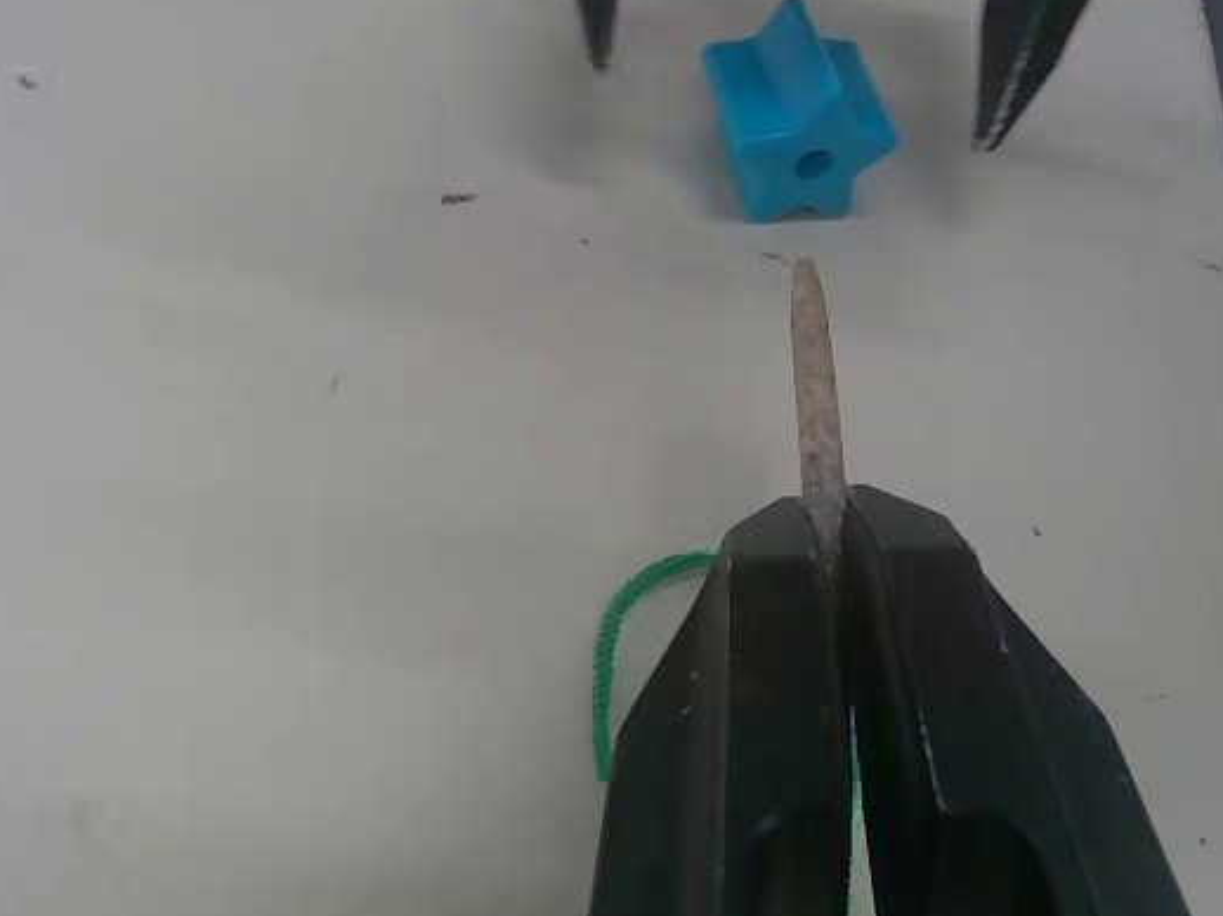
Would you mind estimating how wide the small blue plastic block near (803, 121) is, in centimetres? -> Looks like 3.0 centimetres.
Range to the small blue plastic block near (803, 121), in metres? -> I'd estimate 0.164 metres.
